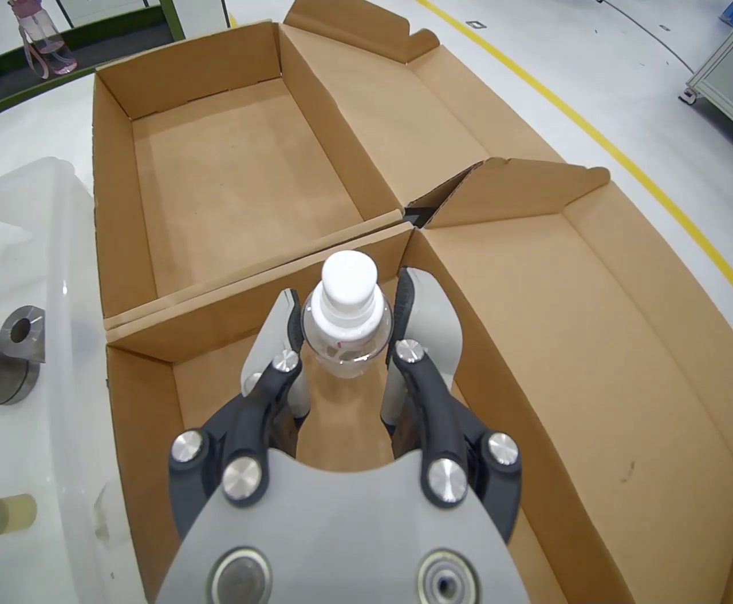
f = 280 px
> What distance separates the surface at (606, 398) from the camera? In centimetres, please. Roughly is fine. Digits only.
17
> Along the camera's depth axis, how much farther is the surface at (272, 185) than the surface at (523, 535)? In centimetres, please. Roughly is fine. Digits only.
11
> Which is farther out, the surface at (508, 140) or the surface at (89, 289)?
surface at (508, 140)
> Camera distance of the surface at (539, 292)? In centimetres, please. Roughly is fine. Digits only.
20
